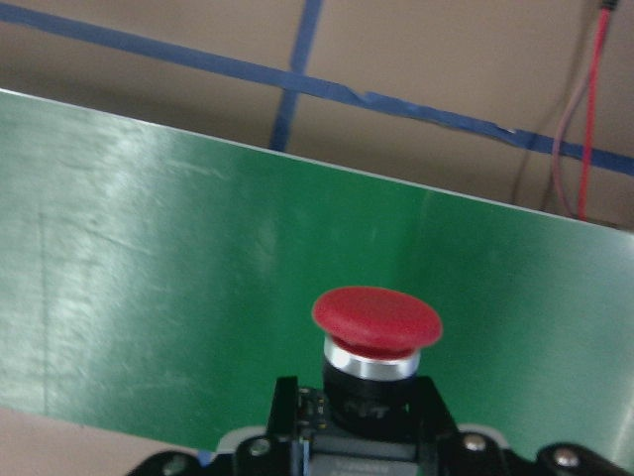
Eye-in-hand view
### Are the camera and the red button @ x=376, y=319 separated by more than 2.3 inches? Reply YES or NO.
YES.

### Are the camera and the surface at x=520, y=185 separated by more than 5 inches? Reply YES or NO.
YES.

### Are the camera and the surface at x=479, y=91 separated by more than 20 inches? Reply YES or NO.
NO.

### Are the camera and the surface at x=475, y=53 separated by more than 20 inches? Reply YES or NO.
NO.

### Are the camera and the surface at x=200, y=231 separated by more than 4.9 inches? Reply YES or NO.
YES.

